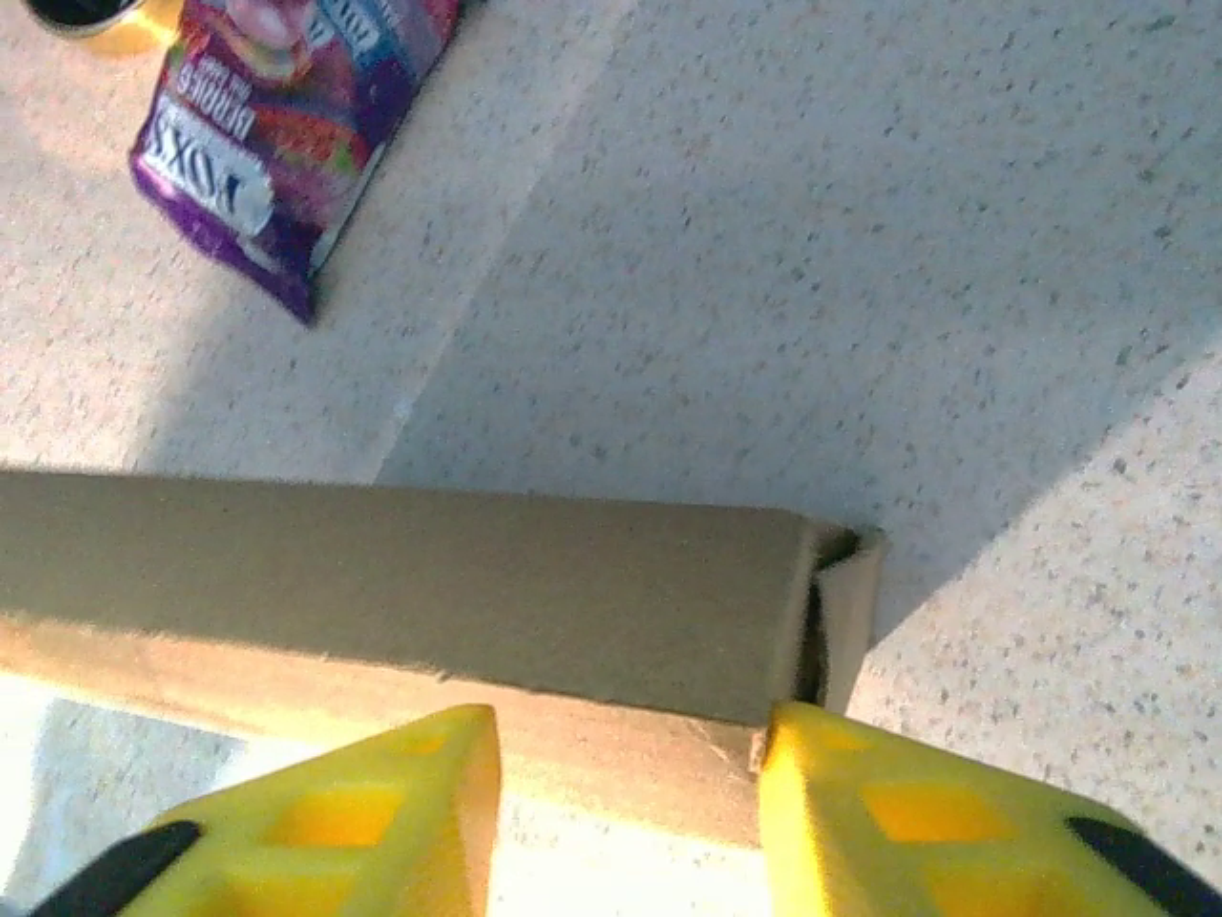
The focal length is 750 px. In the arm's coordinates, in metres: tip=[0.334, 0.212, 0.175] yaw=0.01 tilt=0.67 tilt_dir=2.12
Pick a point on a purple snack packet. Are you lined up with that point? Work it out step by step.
Purple snack packet: pixel (281, 100)
Spot straight below the gripper: (812, 618)
Offset right in the picture ≈ -0.190 m
Offset up in the picture ≈ 0.202 m
Picture right, in the arm's axes = (cos(yaw), sin(yaw)) = (cos(0.01), sin(0.01)) = (1.000, 0.010)
Picture up, in the arm's axes = (-sin(yaw), cos(yaw)) = (-0.010, 1.000)
Move = offset right × picture right + offset up × picture up = -0.190 × (1.000, 0.010) + 0.202 × (-0.010, 1.000) = (-0.192, 0.200) m
Goal = tip + move = (0.334, 0.212) + (-0.192, 0.200) = (0.142, 0.412) m
Distance to move = √((-0.192)² + 0.200²) = 0.277 m
Lined up (within 0.02 m)? 0.277 ≥ 0.02, so no
